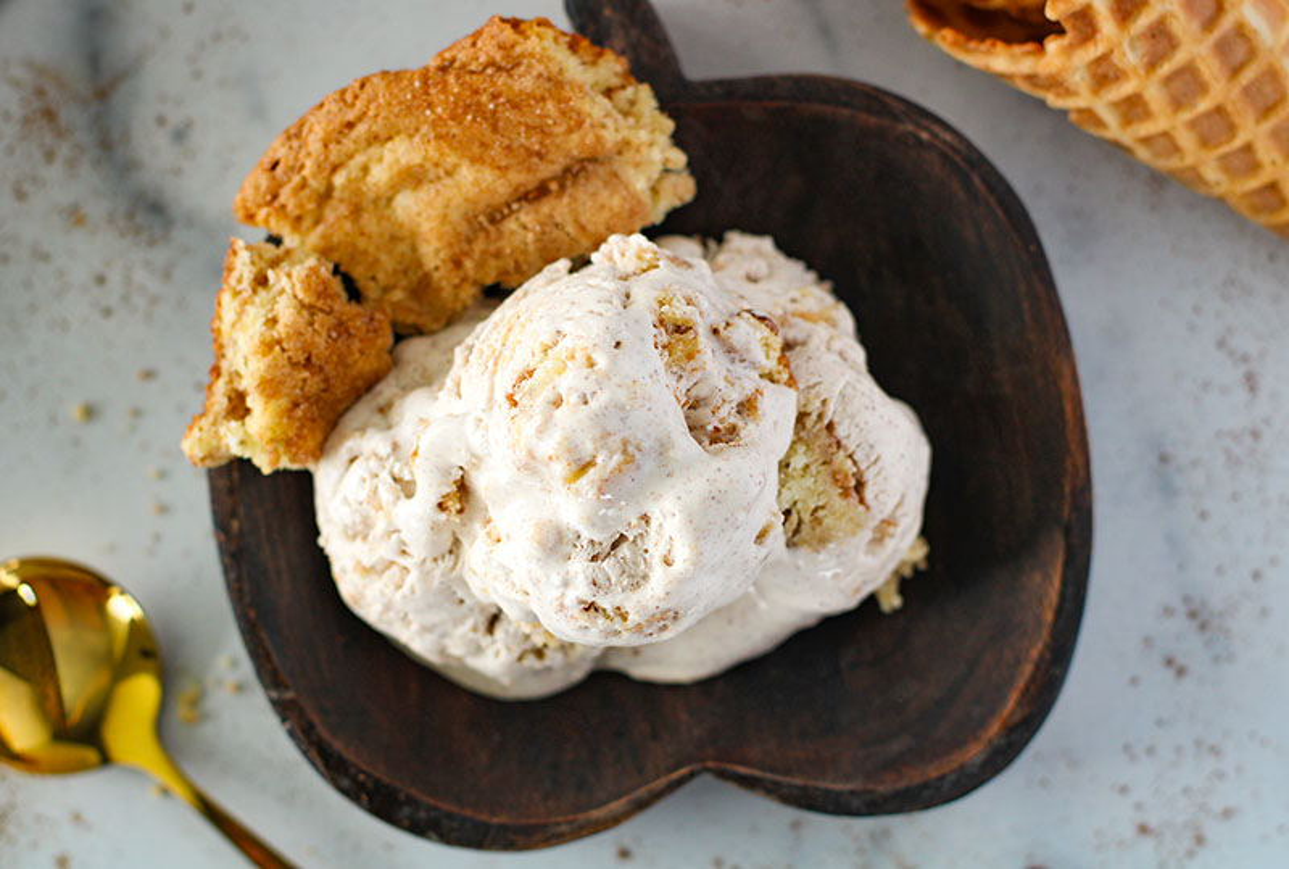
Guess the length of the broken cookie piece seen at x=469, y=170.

2.9in

